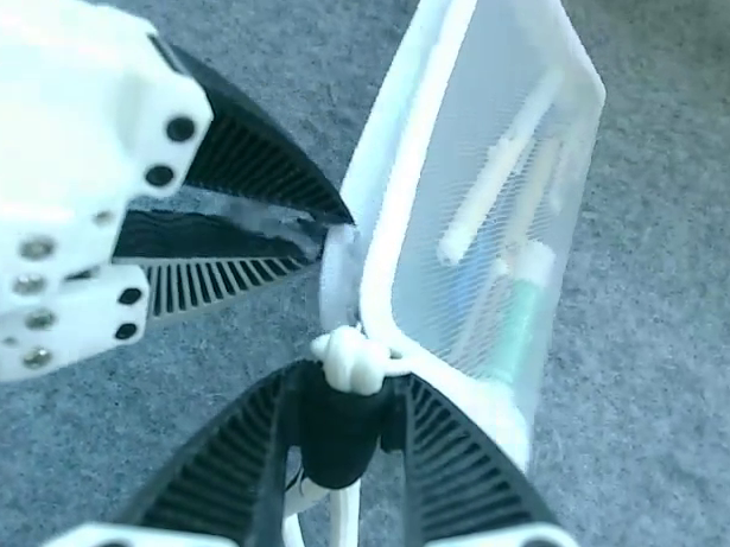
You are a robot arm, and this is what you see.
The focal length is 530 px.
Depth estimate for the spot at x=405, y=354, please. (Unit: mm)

128 mm.

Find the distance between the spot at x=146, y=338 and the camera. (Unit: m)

0.225 m.

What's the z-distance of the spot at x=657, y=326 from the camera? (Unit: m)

0.268 m.

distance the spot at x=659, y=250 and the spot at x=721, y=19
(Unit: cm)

21.8 cm.

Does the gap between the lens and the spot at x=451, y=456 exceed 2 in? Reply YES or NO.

YES.

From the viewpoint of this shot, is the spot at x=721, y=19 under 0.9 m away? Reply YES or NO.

YES.

